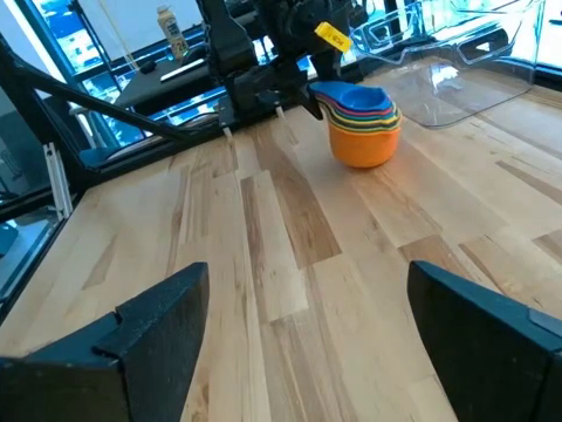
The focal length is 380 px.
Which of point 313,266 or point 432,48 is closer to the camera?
point 313,266

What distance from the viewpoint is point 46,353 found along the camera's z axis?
2.28 inches

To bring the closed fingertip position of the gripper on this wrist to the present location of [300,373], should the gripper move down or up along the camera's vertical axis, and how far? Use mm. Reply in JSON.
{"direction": "down", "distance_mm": 95}

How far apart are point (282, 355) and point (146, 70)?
4.284 ft

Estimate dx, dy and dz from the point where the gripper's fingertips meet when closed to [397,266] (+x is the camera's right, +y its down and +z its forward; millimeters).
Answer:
(88, 27, 207)

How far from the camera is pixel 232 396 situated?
268mm

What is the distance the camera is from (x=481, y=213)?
33.4 centimetres

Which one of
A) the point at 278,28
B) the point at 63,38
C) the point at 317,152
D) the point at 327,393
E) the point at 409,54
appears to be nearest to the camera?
the point at 327,393

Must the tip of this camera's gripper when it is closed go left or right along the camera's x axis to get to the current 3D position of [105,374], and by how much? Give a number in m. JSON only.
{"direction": "left", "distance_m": 0.034}

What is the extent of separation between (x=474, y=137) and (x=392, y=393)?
0.322 m

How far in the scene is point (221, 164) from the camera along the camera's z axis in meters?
0.624

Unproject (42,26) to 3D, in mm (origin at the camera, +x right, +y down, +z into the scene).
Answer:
(-2034, -1573, 3179)

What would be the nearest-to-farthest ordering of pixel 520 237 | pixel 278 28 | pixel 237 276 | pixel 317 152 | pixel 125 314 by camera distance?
pixel 125 314 → pixel 520 237 → pixel 237 276 → pixel 278 28 → pixel 317 152

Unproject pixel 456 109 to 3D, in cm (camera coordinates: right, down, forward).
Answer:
(22.5, -13.0, 48.8)

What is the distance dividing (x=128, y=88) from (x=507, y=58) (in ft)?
3.589

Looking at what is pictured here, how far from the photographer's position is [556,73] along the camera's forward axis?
1.537 ft

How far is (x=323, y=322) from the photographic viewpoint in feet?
0.968

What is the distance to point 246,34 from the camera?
2.105ft

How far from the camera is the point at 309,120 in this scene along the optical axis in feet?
2.143

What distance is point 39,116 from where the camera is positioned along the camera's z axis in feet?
2.208

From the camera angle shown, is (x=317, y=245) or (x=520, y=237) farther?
(x=317, y=245)

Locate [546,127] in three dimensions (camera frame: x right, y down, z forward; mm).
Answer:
(284, -90, 406)

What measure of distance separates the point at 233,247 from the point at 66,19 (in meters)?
3.777

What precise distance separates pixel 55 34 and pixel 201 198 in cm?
365.3

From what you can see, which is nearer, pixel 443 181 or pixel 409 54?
pixel 443 181

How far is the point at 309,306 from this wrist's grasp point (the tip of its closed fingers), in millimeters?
213

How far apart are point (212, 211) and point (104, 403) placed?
454 millimetres
